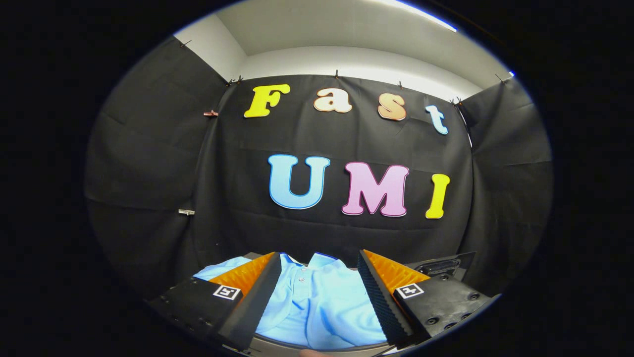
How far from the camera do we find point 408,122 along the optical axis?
91.5 centimetres

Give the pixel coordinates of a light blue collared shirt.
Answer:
(317, 298)

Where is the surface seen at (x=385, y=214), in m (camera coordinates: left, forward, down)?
(-0.358, 0.825, 0.216)

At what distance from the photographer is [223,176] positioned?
2.938 feet

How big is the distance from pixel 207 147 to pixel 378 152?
1139 millimetres

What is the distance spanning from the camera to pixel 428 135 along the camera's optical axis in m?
0.90

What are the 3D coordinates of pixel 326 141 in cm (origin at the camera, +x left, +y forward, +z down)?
(-2.9, 89.7, -26.6)

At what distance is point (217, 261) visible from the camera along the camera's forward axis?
0.81m

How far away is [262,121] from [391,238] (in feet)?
3.83

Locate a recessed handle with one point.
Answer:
(441, 267)

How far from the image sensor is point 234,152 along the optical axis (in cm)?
91.5

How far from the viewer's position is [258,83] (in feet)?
3.31

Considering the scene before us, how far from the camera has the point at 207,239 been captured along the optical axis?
31.80 inches

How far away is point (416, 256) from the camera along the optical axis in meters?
0.80

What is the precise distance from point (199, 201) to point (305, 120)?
0.92m

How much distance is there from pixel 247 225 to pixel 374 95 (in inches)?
51.19
